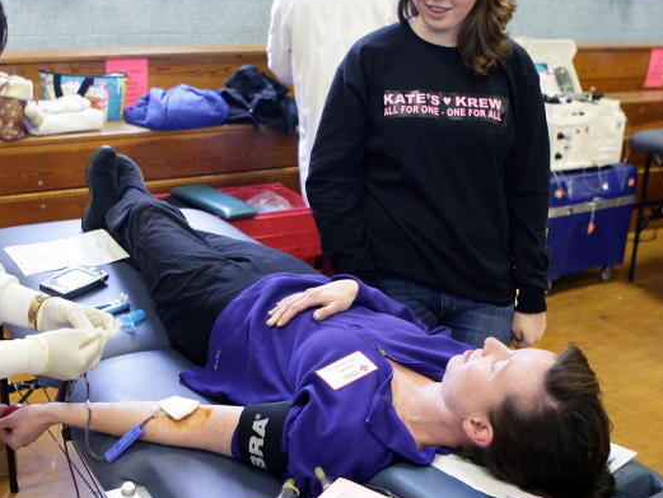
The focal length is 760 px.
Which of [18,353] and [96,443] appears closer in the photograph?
[18,353]

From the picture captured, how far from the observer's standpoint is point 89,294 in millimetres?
1953

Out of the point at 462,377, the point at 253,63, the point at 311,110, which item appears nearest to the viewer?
the point at 462,377

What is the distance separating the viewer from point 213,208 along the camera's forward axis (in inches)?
119

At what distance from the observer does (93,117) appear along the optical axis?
10.2ft

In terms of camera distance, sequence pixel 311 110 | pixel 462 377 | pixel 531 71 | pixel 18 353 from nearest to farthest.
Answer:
pixel 18 353 → pixel 462 377 → pixel 531 71 → pixel 311 110

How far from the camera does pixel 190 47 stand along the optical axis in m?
3.67

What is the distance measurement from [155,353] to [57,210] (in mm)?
1536

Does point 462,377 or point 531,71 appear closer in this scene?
point 462,377

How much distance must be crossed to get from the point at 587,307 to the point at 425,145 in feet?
7.81

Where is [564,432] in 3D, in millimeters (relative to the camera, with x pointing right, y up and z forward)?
(364, -289, 1234)

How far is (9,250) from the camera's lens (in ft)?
7.17

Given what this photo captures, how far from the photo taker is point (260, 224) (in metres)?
3.11

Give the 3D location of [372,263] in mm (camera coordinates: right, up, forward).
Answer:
(90, -32, 1753)

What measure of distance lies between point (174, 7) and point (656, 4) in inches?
146

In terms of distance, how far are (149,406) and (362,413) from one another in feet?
1.36

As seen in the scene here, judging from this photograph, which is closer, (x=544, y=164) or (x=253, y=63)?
(x=544, y=164)

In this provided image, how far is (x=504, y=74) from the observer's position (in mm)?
1663

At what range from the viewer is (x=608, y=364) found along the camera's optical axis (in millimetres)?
3149

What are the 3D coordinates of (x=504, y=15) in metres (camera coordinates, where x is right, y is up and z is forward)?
(0.35, 0.48, 1.60)

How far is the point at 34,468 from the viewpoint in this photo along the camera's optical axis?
89.2 inches

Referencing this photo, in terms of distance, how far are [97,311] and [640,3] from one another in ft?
17.3

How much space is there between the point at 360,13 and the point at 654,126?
108 inches
